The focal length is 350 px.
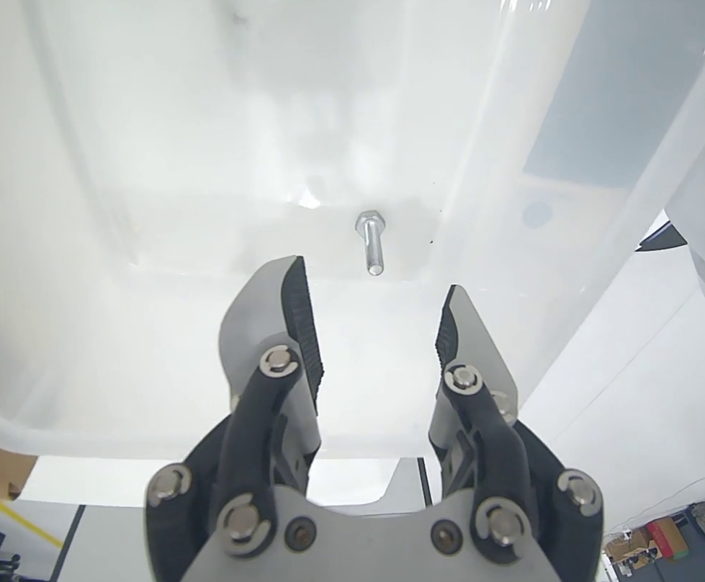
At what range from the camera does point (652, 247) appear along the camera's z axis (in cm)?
63.5

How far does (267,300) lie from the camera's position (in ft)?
0.354

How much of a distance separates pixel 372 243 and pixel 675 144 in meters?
0.163

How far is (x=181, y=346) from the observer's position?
0.769 ft

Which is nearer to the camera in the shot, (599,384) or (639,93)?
(639,93)

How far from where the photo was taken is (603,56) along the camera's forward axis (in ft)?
0.438

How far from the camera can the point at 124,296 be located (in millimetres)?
205

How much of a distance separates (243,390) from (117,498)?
44.8 centimetres

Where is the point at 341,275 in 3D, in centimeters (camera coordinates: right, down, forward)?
(-0.6, -0.9, 20.4)

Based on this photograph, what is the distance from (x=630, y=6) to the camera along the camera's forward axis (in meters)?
0.121

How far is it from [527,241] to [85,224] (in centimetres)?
23.5

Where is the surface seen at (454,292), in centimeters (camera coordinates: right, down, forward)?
(3.7, 0.1, 12.5)

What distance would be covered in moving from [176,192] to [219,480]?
0.467ft

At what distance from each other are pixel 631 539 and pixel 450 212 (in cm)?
519.9

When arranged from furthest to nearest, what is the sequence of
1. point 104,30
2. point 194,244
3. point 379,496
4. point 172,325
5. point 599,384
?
point 599,384
point 379,496
point 172,325
point 194,244
point 104,30

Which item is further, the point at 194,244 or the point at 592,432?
the point at 592,432

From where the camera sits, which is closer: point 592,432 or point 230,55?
point 230,55

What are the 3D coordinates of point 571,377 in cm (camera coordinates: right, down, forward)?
(95.9, 38.1, 143.5)

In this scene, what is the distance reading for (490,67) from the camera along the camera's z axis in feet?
0.450

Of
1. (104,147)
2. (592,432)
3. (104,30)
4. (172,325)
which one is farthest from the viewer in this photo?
(592,432)

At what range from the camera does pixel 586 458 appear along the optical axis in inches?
80.56

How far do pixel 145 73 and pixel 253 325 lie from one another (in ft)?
0.373

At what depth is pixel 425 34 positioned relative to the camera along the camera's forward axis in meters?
0.130
